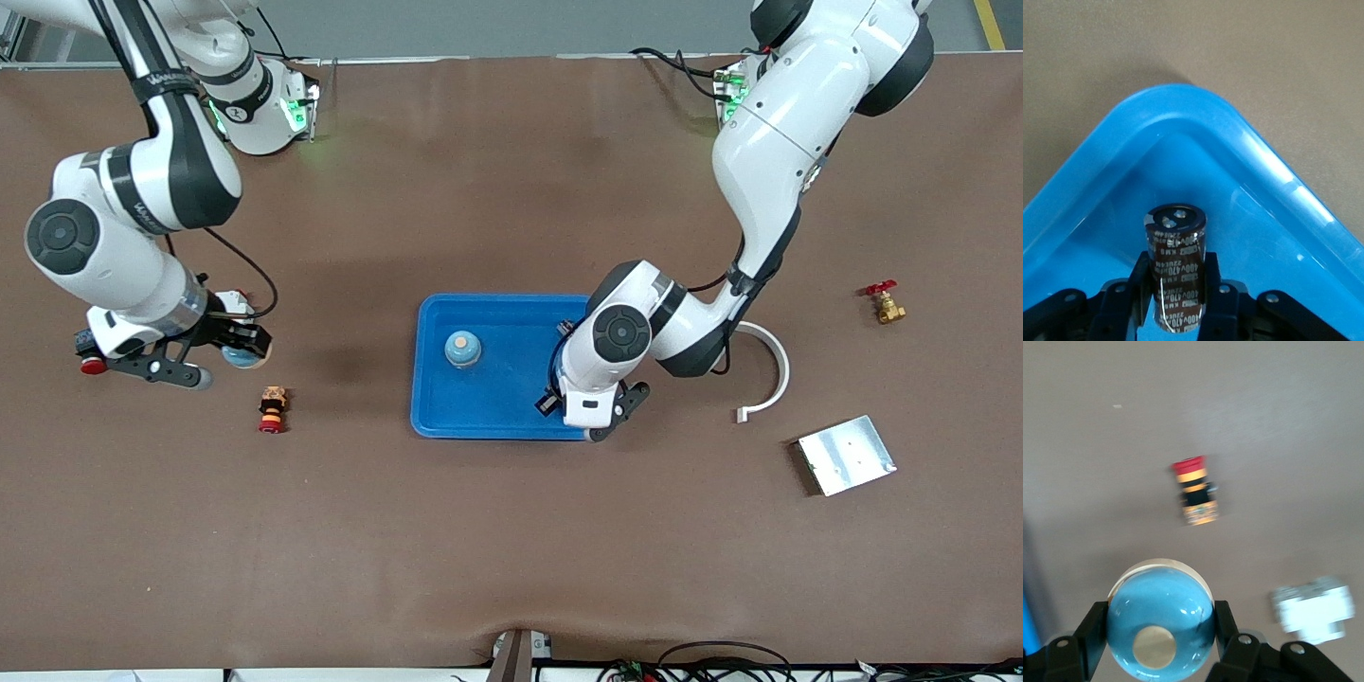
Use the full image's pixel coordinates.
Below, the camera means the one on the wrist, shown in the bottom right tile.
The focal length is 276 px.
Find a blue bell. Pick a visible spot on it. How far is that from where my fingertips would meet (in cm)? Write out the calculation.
Where the fingertips would meet: at (1160, 612), depth: about 16.4 cm
Blue bell: at (1160, 618), depth: about 12.8 cm
Ahead = object depth - fingertip depth = 12.8 - 16.4 = -3.6 cm
Right of the fingertips: about 0.2 cm
Down from the fingertips: about -1.1 cm
Straight-line distance = sqrt(ahead^2 + right^2 + down^2) = sqrt((-3.6)^2 + 0.2^2 + (-1.1)^2) = 3.8 cm
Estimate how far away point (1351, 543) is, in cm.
34.9
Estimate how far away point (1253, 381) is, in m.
0.320
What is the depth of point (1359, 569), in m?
0.355
